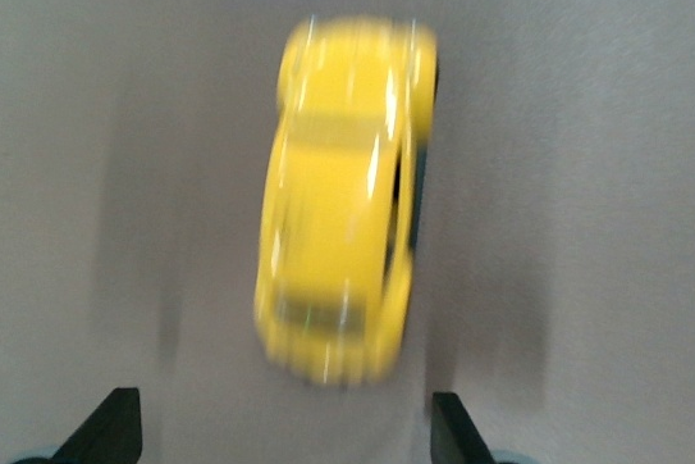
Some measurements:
Q1. The yellow beetle car is on the left or the right of the end effector?
(a) right
(b) left
A1. a

Q2. The yellow beetle car: how far above or below the gripper axis, as the wrist camera sees it?
(a) down 0.100 metres
(b) up 0.100 metres
A2. b

